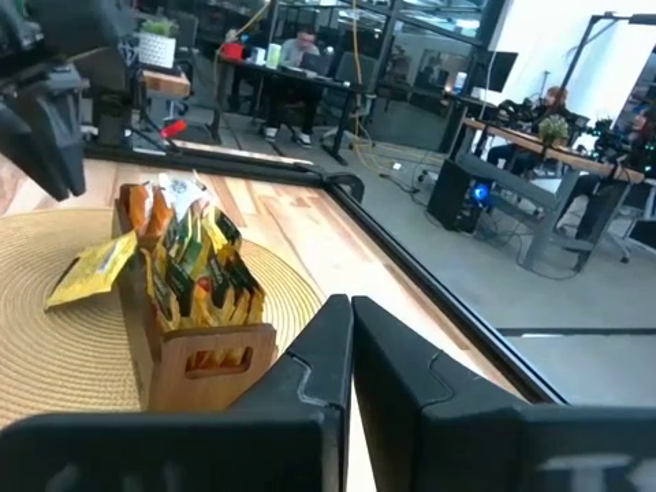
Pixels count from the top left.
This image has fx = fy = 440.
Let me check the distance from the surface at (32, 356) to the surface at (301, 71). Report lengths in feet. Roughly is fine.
14 feet

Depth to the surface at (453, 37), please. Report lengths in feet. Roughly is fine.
16 feet

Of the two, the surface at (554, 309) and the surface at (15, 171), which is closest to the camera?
the surface at (15, 171)

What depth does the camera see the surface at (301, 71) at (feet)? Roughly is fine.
13 feet

